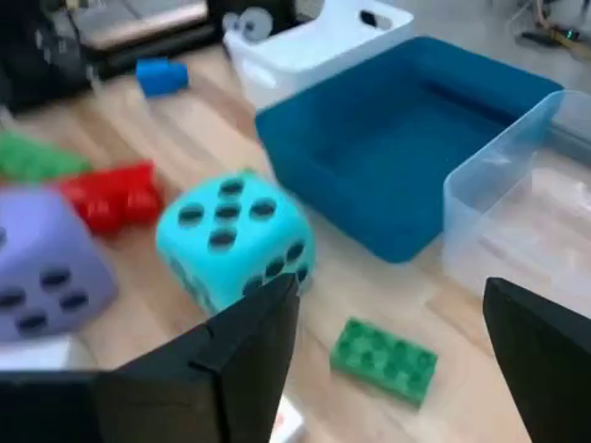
Sideways adjustment for the die @ (38, 283)? A rough figure will do. left: 21 cm
Compute the distance from the fingertips to the green brick @ (372, 355). A rough figure will do. 16 cm
30 cm forward along the gripper axis — would that still leave it short of the die @ (38, 283)? True or false? false
